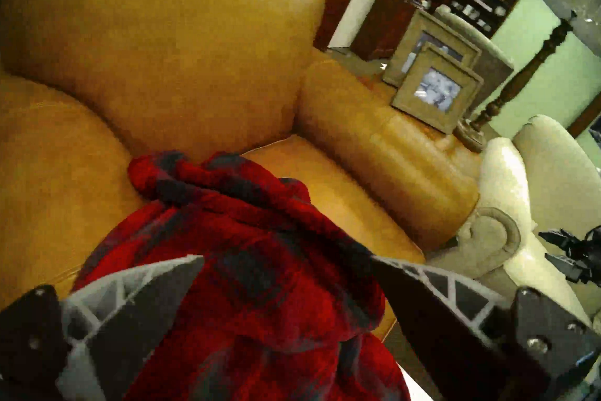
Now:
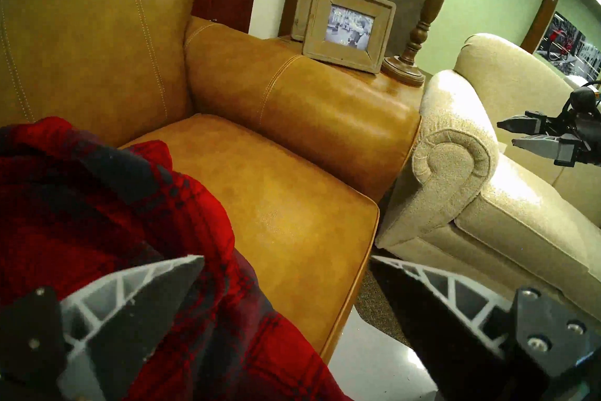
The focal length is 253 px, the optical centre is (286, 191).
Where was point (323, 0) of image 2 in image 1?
[424, 61]
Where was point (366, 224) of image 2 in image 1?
hidden
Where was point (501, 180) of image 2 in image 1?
[522, 262]
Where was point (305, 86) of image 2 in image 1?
[397, 146]
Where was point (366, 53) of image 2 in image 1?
[444, 115]
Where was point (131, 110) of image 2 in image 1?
[255, 128]
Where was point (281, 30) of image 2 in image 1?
[355, 42]
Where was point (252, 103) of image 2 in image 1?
[348, 145]
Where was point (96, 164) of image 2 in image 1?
[348, 250]
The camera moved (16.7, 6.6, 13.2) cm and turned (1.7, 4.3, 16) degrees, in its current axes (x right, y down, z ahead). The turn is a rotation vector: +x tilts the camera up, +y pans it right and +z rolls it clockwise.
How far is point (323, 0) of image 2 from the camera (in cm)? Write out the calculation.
Same point in image 1: (424, 61)
Lens distortion: too large to triangulate
Estimated depth: about 74.5 cm
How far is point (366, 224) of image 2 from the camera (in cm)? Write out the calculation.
Same point in image 1: hidden, so can't triangulate
Estimated depth: about 52.5 cm
